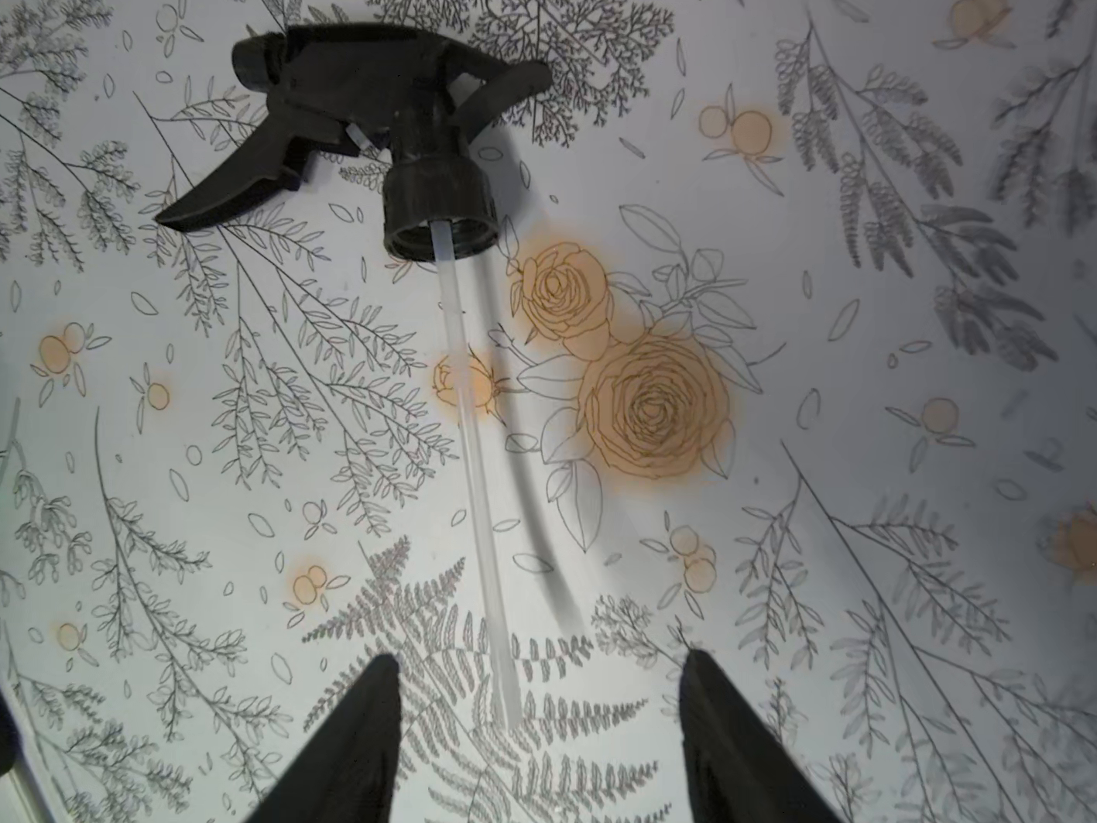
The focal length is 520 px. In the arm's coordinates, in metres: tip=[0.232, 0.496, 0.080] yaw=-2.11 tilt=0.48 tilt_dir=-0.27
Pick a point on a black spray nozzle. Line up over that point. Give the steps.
Black spray nozzle: at (354, 83)
Going straight down, the gripper lands at: (565, 567)
Gap right in the image ≈ -0.058 m
Gap up in the image ≈ 0.128 m
Image right, in the arm's axes = (cos(yaw), sin(yaw)) = (cos(-2.11), sin(-2.11)) = (-0.513, -0.858)
Image up, in the arm's axes = (-sin(yaw), cos(yaw)) = (0.858, -0.513)
Move = gap right × image right + gap up × image up = -0.058 × (-0.513, -0.858) + 0.128 × (0.858, -0.513) = (0.140, -0.016) m
Goal = tip + move = (0.232, 0.496) + (0.140, -0.016) = (0.372, 0.480) m
Length of the move = √(0.140² + (-0.016)²) = 0.141 m
Already lined up (within 0.02 m)? 0.141 ≥ 0.02, so no
